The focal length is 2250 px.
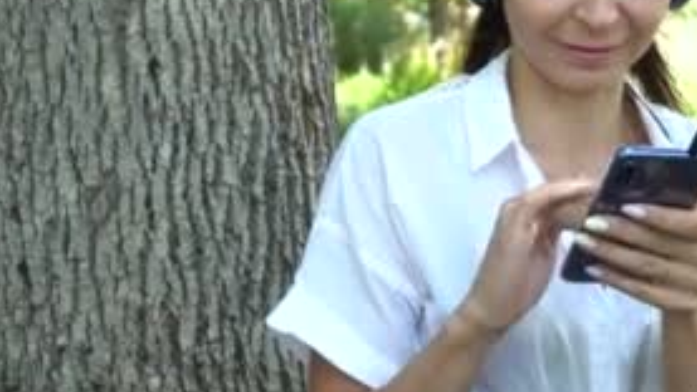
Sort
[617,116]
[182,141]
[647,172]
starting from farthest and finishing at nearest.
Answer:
[182,141], [617,116], [647,172]

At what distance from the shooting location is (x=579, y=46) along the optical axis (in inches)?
100

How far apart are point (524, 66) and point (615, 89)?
0.11m

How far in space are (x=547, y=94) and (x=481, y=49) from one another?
0.18 meters

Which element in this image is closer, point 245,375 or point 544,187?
point 544,187

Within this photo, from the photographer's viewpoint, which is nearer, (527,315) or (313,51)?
(527,315)

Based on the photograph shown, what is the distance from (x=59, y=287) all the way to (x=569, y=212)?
1.70 meters

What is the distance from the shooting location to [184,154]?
12.8 ft

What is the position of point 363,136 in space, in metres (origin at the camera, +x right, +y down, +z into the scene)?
(0.02, -0.07, 2.58)

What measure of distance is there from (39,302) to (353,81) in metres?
21.6

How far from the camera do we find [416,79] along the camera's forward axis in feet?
81.0

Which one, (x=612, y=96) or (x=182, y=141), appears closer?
(x=612, y=96)

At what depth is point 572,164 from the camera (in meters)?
2.62

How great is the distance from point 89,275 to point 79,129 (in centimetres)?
25

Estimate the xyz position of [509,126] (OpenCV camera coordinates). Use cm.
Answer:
(18, -8, 258)

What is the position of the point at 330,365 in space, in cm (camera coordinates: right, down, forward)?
(-2, 19, 252)

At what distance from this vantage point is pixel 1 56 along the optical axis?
3884 millimetres

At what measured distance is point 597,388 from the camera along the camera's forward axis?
2543 mm

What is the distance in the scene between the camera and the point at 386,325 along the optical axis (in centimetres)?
252

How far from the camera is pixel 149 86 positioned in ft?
12.8

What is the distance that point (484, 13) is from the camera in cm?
272

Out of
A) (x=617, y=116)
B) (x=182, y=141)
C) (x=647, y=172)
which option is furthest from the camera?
(x=182, y=141)

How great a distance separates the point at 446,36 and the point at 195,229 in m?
24.4
